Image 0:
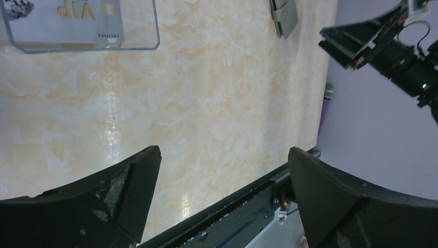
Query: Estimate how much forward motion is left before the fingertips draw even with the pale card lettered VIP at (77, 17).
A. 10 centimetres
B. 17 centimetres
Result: A
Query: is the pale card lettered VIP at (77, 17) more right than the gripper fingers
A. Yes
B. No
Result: B
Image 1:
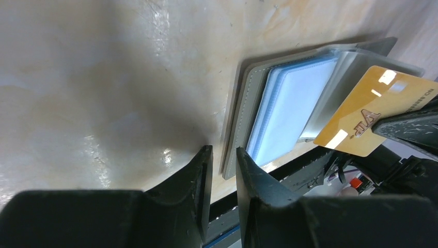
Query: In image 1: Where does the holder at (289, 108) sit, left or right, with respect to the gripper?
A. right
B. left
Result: A
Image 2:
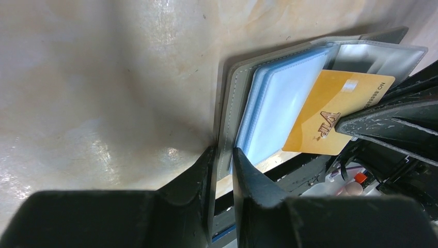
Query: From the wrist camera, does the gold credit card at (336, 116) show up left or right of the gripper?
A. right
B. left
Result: A
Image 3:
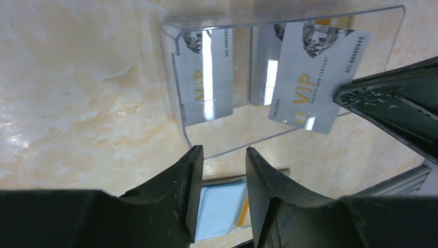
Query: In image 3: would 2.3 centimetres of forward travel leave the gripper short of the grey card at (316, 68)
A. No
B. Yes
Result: B
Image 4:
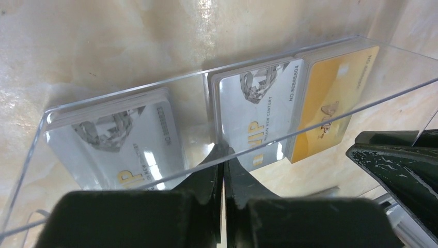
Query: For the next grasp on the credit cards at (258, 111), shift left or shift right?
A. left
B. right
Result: B
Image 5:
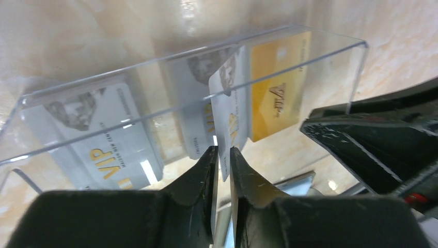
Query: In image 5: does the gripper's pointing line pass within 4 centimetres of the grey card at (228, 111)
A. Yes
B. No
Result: A
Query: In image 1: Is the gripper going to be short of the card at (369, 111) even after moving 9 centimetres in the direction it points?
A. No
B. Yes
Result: A
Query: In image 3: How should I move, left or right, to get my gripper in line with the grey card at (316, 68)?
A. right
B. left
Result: A
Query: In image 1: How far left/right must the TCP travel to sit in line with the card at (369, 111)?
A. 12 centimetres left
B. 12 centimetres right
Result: B
